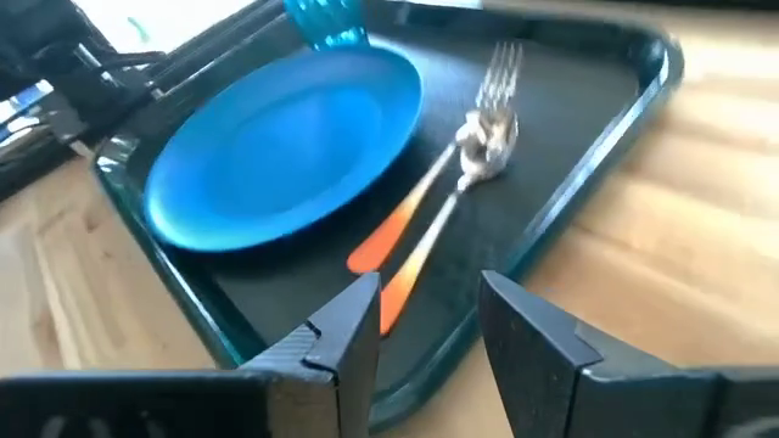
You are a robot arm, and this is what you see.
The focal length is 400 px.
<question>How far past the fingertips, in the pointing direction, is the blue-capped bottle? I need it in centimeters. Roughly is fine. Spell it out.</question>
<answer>Not in the image.</answer>
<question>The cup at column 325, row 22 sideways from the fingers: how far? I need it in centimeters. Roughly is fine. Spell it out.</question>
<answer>Left by eight centimetres.</answer>
